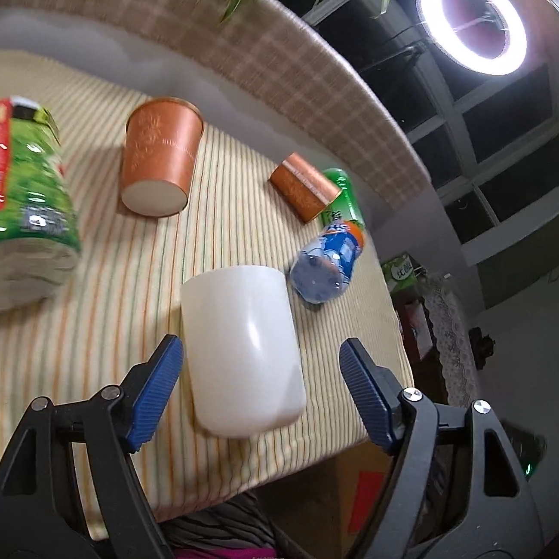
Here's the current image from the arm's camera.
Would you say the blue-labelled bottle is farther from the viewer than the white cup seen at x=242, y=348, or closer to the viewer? farther
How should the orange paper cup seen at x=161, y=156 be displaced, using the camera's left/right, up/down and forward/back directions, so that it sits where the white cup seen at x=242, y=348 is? 6.0 cm right; 12.2 cm down; 3.0 cm back
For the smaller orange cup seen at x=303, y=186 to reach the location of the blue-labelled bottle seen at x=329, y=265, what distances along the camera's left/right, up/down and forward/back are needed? 1.1 cm right; 10.5 cm down; 7.7 cm back
